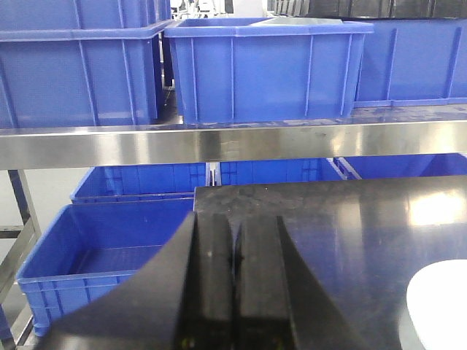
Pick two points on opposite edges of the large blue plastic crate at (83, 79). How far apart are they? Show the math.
Real size ≈ 16.1 cm
Edges: (82, 29), (85, 126)
Size in pixels = √((85 - 82)² + (126 - 29)²) = 97 px
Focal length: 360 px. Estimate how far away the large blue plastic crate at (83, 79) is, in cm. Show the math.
Distance from the camera = focal length × real size / size in pixels = 360 × 16.1 / 97 = 59.8 cm
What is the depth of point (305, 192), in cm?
60.0
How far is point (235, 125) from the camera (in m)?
0.632
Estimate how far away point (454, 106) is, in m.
0.732
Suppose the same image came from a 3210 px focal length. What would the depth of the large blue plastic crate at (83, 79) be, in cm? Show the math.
Distance from the camera = focal length × real size / size in pixels = 3210 × 16.1 / 97 = 532.8 cm
